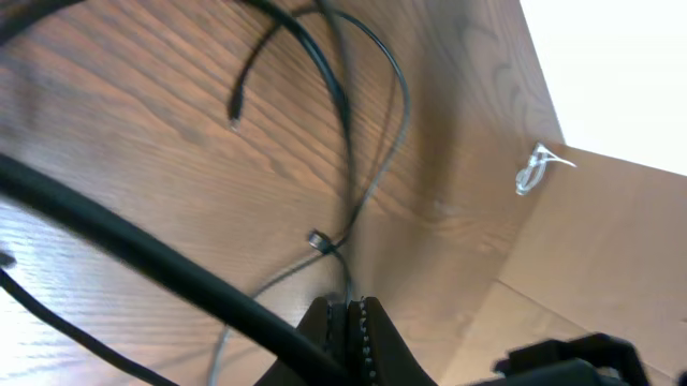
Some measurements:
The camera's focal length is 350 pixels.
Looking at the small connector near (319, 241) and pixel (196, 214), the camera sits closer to pixel (196, 214).
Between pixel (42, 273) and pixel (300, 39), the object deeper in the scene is pixel (300, 39).
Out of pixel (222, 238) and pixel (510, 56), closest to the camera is pixel (222, 238).
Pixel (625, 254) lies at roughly 80.5 centimetres from the camera.
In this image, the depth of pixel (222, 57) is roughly 24.2 centimetres.
